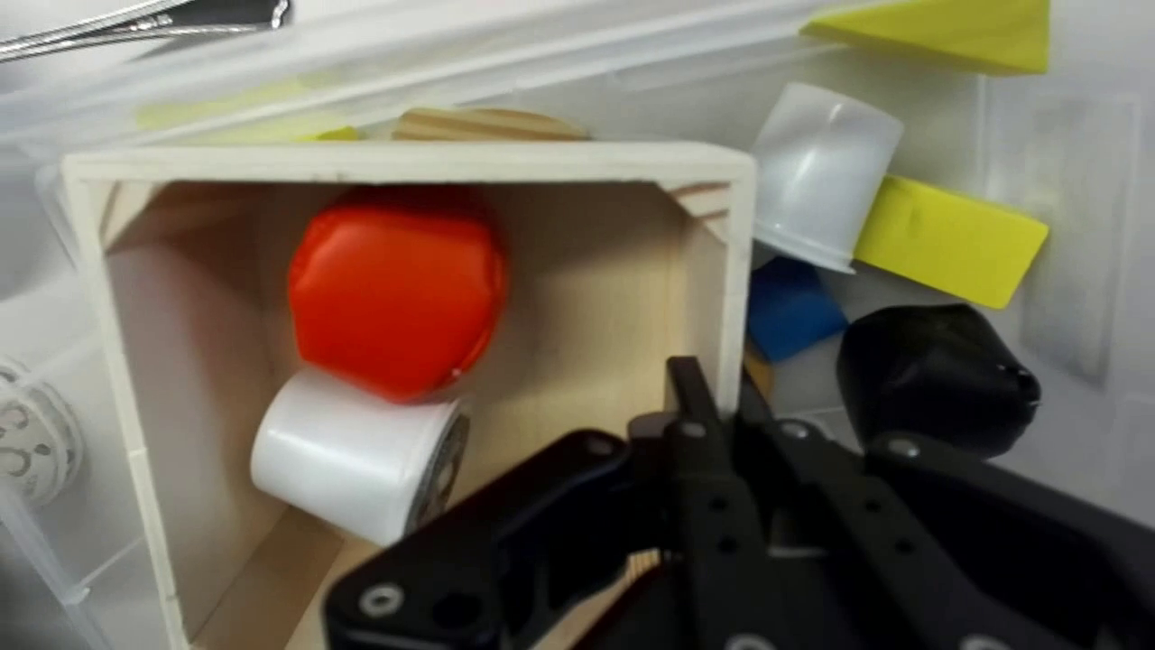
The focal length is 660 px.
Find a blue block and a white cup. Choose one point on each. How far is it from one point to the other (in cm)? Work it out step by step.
Blue block: pixel (790, 307), depth ≈ 23.5 cm
White cup: pixel (352, 455), depth ≈ 17.4 cm
Offset in the image plane ≈ 14.0 cm
Depth offset = 23.5 − 17.4 = 6.1 cm
Total distance = √(offset in the image plane² + depth offset²) = √(14.0² + 6.1²) = 15.3 cm
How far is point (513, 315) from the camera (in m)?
0.207
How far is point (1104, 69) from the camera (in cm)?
20.7
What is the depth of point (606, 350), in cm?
21.1
